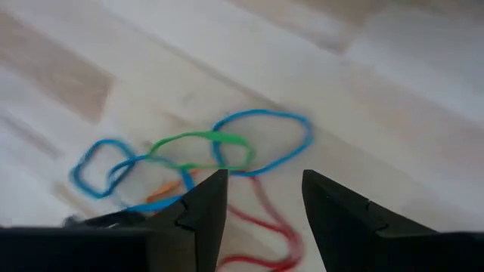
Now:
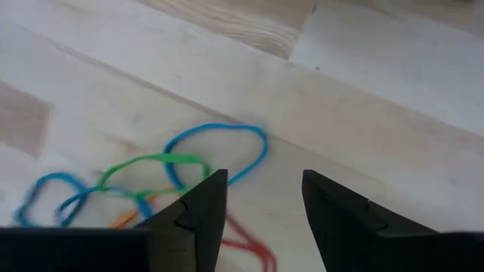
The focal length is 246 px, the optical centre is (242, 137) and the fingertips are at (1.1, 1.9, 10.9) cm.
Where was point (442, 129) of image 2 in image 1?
out of view
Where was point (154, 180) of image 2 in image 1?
[199, 156]
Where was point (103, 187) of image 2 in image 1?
[150, 156]
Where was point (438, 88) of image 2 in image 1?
out of view
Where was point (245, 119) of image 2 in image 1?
[292, 109]
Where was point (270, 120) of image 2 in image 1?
[317, 112]
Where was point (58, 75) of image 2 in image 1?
[123, 50]
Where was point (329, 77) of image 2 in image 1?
[380, 76]
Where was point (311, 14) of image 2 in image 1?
[373, 15]
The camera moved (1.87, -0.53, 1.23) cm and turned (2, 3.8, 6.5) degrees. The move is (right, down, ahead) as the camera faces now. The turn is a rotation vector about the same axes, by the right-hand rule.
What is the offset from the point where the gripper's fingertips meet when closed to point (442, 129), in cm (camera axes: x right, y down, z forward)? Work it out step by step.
In image 1: out of view, so can't triangulate
Depth ≈ 13.3 cm
Right of the camera = (x - centre x) × depth / focal length = (442 - 242) × 13.3 / 246 = 10.8 cm
Down from the camera = (y - centre y) × depth / focal length = (129 - 137) × 13.3 / 246 = -0.4 cm
Offset = (right, down, depth) - fingertips = (10.8, -0.4, 13.3) - (1.1, 1.9, 10.9) = (9.7, -2.3, 2.4) cm
Between the fingers? no
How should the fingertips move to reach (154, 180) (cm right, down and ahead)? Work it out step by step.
In image 1: (199, 156)
Lens distortion: small
Corrected for the turn = (199, 156) rotated by (-2, -3.8, -6.5) degrees = (185, 171)
Disparity in x = 185 - 154 = 31 px
Pixels from centre = 185 - 242 = -57 px
Depth = (focal length × move right - pixels from centre × move ahead) / disparity = (246 × 1.87 - (-57) × 1.23) / 31 = (460.02 - (-70.11)) / 31 = 530.13 / 31 = 17.1 cm
Right of the camera = (x - centre x) × depth / focal length = (154 - 242) × 17.1 / 246 = -6.1 cm
Down from the camera = (y - centre y) × depth / focal length = (180 - 137) × 17.1 / 246 = 3.0 cm
Offset = (right, down, depth) - fingertips = (-6.1, 3.0, 17.1) - (1.1, 1.9, 10.9) = (-7.2, 1.1, 6.2) cm
Between the fingers? no
